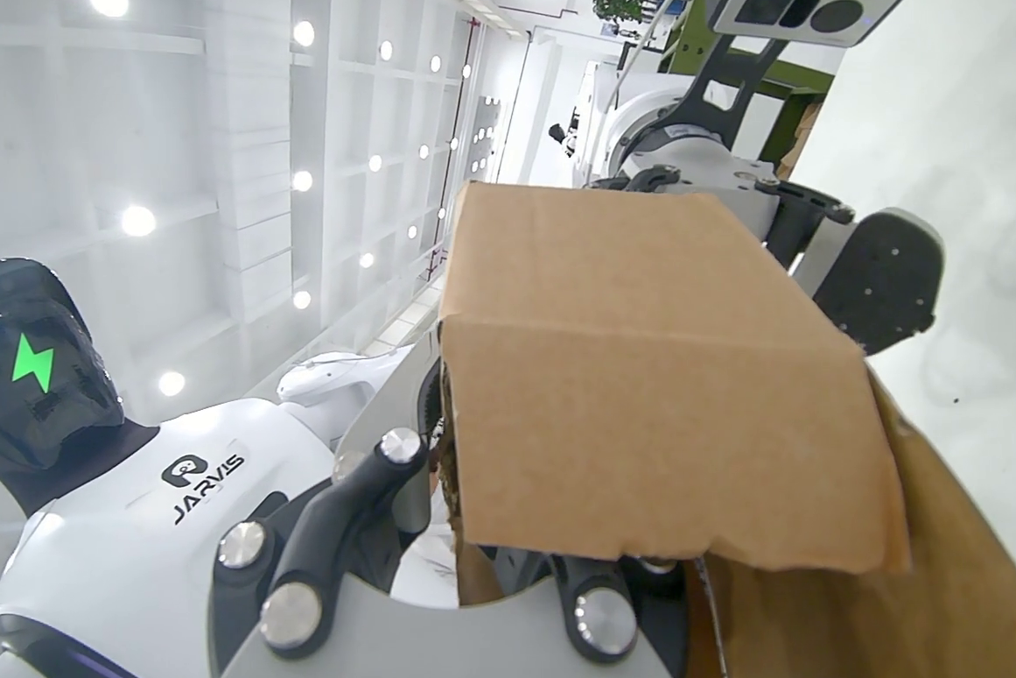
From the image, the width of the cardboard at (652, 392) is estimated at 7.1 centimetres.
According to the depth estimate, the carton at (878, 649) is 5.2 centimetres from the camera.
